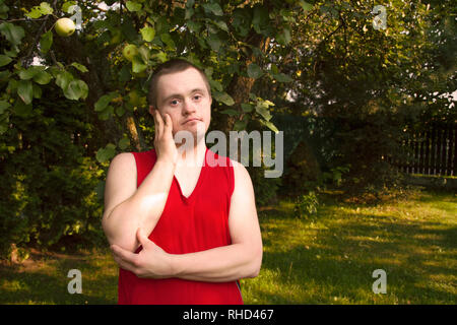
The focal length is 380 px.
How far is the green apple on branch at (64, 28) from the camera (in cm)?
168.9
